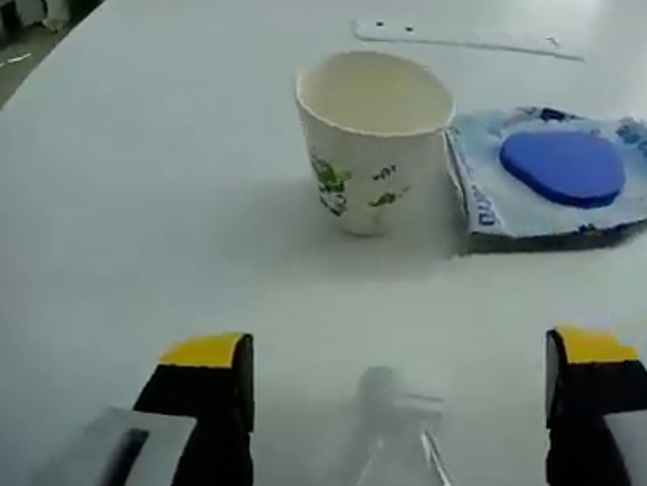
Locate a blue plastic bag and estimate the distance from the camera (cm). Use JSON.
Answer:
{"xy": [580, 169], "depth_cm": 20.6}

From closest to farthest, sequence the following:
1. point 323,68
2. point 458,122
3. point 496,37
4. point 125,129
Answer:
point 323,68 → point 458,122 → point 125,129 → point 496,37

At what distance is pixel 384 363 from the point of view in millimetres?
167

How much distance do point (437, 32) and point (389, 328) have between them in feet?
1.109

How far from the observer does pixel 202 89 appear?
0.292 m

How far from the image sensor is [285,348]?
0.571 feet

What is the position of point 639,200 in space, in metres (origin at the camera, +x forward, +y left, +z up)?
(0.190, -0.223, 0.020)

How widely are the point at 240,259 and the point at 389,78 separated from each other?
0.126 meters

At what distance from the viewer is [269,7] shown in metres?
0.390

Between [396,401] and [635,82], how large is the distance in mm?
475

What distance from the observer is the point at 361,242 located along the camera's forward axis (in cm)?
20.5

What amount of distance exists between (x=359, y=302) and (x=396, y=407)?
0.056m

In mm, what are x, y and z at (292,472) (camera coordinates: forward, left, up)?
(141, 19, -104)

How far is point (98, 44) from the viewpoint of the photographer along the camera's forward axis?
1.219 ft

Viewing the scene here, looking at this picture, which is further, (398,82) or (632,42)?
(632,42)

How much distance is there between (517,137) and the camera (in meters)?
0.226

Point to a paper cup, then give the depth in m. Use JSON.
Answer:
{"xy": [373, 141], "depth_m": 0.139}

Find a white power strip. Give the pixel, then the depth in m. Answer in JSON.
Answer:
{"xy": [467, 39], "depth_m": 0.339}

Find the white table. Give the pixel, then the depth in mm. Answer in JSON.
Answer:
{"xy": [94, 197], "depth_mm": 229}

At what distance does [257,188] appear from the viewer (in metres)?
0.228

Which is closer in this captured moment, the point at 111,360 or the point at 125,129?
the point at 111,360
